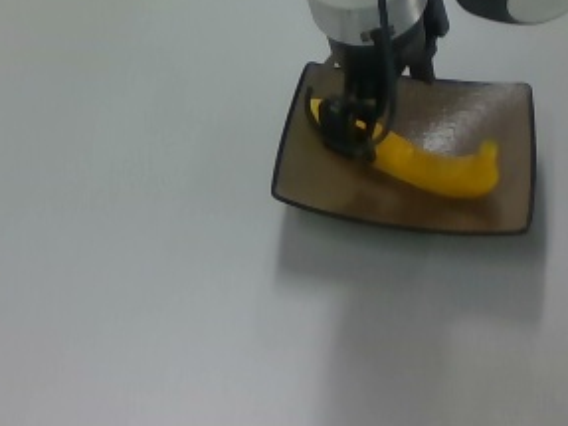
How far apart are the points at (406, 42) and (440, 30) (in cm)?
11.8
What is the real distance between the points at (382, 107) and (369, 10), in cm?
14.7
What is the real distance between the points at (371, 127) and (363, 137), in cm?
1.0
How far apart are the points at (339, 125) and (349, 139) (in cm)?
1.8
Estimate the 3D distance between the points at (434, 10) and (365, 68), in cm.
10.3
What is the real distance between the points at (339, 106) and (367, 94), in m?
0.026
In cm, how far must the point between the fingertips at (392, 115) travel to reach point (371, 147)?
5.3
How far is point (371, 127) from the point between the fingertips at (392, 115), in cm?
6.7
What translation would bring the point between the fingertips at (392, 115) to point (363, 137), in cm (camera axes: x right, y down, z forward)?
-3.8, 1.7, -5.9
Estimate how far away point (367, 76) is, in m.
0.938
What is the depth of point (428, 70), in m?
1.039
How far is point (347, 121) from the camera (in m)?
0.950
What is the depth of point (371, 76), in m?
0.937
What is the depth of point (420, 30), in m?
0.922
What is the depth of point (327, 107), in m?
0.956
